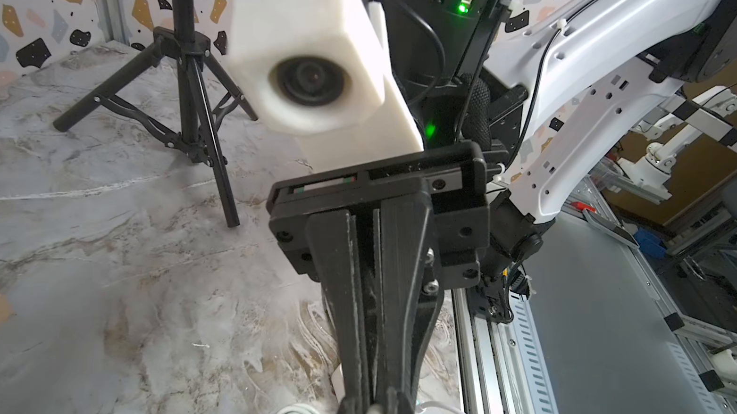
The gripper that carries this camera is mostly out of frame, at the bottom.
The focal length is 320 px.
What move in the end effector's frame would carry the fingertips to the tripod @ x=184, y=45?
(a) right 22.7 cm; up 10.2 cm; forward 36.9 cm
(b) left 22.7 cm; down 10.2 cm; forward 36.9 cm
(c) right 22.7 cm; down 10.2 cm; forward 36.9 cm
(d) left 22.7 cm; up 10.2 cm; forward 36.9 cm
(d) left 22.7 cm; up 10.2 cm; forward 36.9 cm
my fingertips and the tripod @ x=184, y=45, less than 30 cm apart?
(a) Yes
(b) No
(b) No
